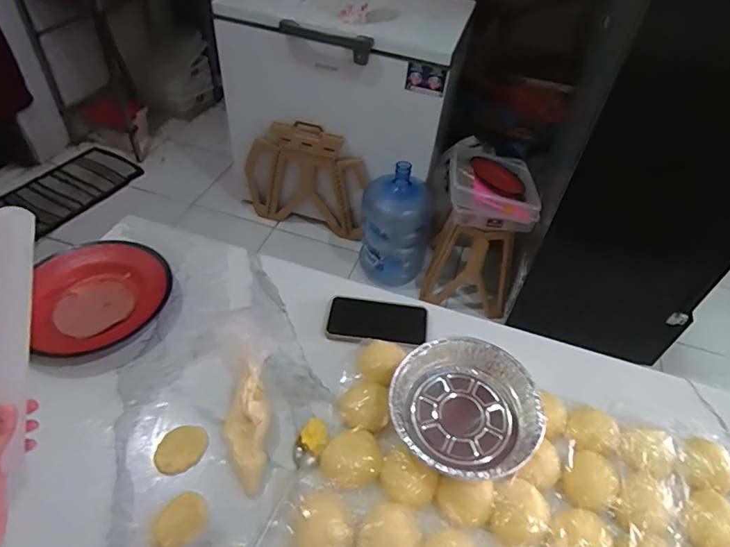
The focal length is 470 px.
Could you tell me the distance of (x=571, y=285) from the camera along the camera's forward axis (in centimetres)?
156.1

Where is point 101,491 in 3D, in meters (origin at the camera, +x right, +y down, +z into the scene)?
(-0.293, 0.243, 0.539)

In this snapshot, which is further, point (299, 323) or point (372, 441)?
point (299, 323)

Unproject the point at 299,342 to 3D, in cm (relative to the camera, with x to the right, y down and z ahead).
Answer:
(-9.3, 10.0, 68.8)

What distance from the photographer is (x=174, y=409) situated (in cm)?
60.5

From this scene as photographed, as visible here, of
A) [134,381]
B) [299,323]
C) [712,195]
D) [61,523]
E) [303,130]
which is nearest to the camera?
[61,523]

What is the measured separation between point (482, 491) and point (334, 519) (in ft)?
0.539

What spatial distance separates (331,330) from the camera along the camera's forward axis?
2.295 ft

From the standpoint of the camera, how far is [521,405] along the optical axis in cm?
58.3

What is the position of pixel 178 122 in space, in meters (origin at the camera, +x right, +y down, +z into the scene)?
(-0.975, -0.794, 2.529)

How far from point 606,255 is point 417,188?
0.667 meters

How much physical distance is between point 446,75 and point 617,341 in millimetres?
1066

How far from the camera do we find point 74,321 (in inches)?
27.24

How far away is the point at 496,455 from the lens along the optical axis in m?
0.548

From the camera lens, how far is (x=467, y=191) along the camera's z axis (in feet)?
4.928

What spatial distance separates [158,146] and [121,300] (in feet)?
6.606

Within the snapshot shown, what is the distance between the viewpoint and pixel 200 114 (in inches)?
105.76

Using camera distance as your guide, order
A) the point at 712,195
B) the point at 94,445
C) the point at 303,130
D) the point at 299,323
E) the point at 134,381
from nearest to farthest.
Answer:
the point at 94,445 < the point at 134,381 < the point at 299,323 < the point at 712,195 < the point at 303,130

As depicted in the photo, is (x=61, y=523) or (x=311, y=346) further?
(x=311, y=346)

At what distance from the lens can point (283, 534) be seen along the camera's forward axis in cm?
50.9

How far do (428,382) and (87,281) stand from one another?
531 mm

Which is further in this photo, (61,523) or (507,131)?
(507,131)

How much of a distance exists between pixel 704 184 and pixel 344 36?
3.956 feet
